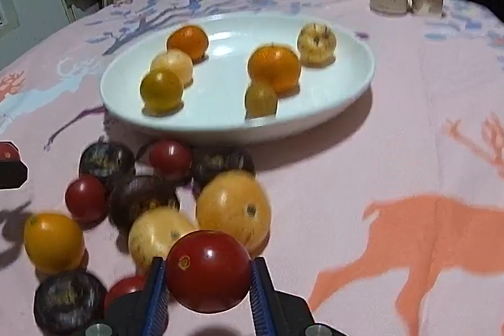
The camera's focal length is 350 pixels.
the red tomato at pixel [208, 268]_width	0.029 m
distance from the red tomato at pixel [208, 268] to the white plate at pixel [218, 89]	0.242 m
the orange at pixel [52, 237] camera distance	0.177 m
camera-to-red tomato at pixel [208, 268] distance	0.107 m
